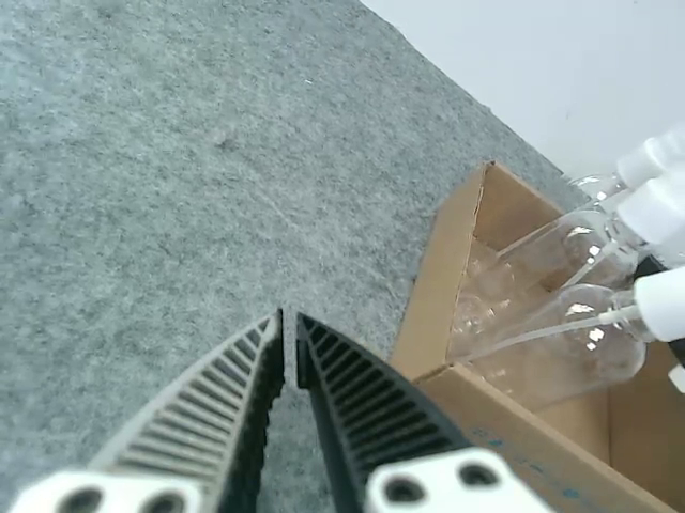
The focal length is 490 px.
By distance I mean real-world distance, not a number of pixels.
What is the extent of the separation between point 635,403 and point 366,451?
29.0cm

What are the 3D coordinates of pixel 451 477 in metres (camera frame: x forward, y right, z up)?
(0.075, 0.018, -0.034)

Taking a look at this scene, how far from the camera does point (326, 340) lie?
0.123 metres

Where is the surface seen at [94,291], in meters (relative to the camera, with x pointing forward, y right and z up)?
(0.181, -0.090, -0.014)

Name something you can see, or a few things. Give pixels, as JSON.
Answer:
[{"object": "box", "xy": [439, 277]}]

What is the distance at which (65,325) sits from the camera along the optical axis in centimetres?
17.1

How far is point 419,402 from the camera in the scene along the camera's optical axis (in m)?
0.096

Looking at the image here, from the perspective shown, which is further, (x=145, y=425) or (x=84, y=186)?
(x=84, y=186)

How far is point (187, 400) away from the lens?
9.8 centimetres

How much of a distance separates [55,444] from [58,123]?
126 millimetres

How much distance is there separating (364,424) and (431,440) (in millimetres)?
13

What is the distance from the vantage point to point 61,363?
0.166 meters

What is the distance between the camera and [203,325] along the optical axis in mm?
197

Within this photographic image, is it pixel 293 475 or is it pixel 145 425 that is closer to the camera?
pixel 145 425

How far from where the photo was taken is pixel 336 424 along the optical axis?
0.094 m

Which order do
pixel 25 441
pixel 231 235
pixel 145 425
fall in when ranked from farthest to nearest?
1. pixel 231 235
2. pixel 25 441
3. pixel 145 425

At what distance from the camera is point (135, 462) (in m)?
0.083

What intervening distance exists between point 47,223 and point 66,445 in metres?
0.080
